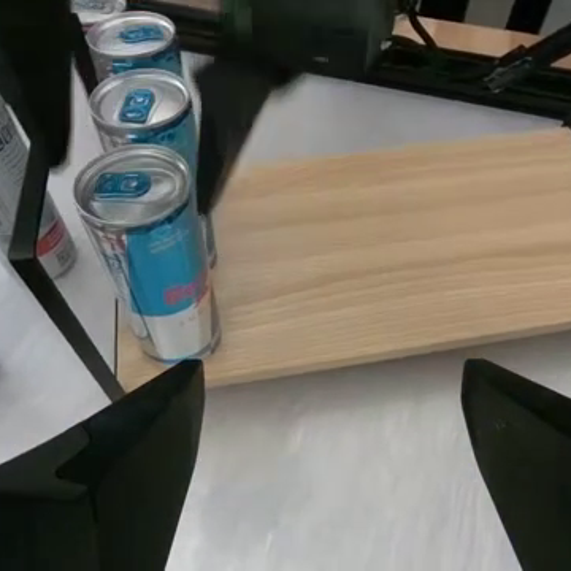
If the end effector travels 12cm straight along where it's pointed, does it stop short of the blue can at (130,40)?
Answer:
Yep
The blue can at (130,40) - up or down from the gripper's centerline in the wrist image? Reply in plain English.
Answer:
Should be up.
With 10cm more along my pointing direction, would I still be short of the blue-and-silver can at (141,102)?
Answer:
Yep
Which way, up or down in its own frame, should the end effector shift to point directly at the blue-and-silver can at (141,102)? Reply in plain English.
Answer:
Move up.
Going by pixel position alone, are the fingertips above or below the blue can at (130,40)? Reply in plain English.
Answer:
In the photo, the fingertips are below the blue can at (130,40).
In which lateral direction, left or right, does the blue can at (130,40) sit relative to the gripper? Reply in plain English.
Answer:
Should be left.
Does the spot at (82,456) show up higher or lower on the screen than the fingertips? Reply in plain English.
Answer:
The spot at (82,456) is lower in the picture.
